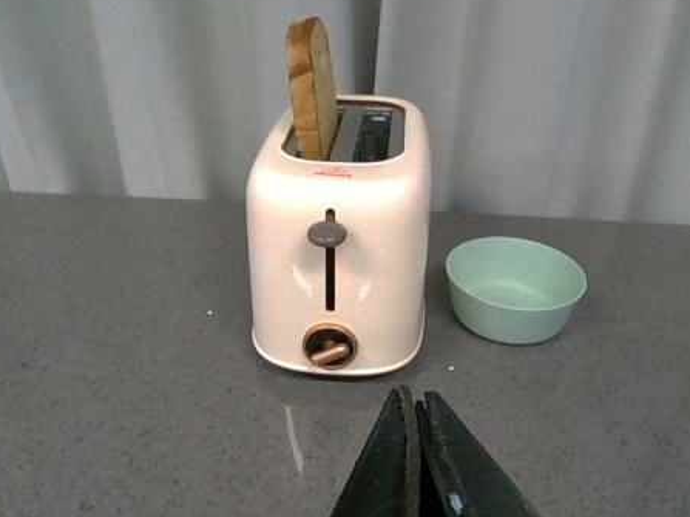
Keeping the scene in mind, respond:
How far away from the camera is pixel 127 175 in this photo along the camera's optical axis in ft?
2.475

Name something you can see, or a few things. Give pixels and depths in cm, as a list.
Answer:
- cream toaster [337,250]: 40.1 cm
- mint-green bowl [513,290]: 58.4 cm

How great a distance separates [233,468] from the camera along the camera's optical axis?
0.396 meters

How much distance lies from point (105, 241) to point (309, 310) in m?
0.342

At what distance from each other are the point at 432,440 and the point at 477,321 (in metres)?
0.439

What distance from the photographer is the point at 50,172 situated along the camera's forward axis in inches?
29.78

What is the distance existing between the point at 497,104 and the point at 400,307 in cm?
33.9

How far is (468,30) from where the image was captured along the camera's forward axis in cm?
64.3

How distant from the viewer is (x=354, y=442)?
41.8cm

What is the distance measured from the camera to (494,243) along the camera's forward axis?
0.589 metres

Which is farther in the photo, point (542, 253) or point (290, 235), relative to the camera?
point (542, 253)

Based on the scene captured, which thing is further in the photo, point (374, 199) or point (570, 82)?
point (570, 82)

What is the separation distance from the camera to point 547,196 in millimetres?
726

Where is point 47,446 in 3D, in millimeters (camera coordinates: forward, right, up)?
(410, -200, -127)

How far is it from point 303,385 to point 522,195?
396mm

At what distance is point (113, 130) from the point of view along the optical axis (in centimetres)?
72.9

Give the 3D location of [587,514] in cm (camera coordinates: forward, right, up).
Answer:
(36.6, 14.8, -15.7)

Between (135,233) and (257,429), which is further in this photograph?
(135,233)
